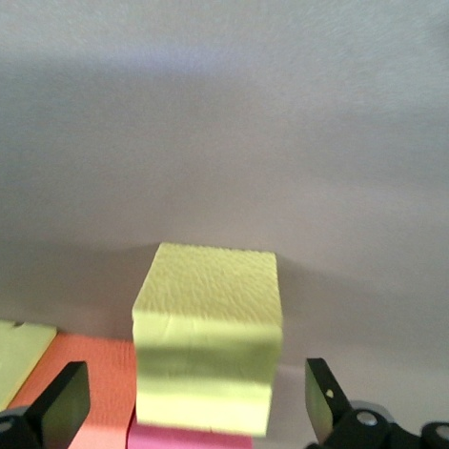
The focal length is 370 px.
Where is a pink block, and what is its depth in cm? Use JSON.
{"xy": [147, 440], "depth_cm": 17.4}
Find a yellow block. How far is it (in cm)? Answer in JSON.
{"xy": [208, 309], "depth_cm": 14.2}
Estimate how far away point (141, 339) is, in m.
0.141
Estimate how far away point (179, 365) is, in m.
0.144
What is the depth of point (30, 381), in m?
0.192
